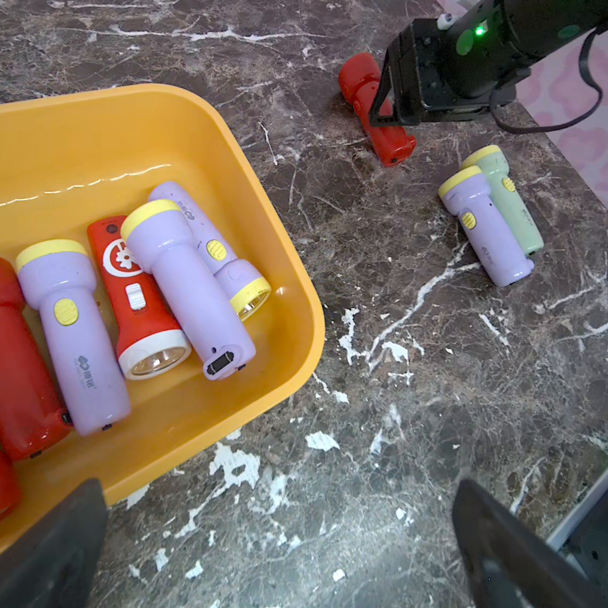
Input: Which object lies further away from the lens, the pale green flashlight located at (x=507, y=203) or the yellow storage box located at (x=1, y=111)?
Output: The farther one is the pale green flashlight.
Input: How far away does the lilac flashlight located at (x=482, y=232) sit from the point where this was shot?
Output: Close to 0.365 m.
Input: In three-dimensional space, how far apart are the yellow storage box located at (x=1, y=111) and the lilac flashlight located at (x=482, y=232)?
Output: Looks like 0.417 m.
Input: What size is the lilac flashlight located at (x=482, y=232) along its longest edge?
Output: 0.118 m.
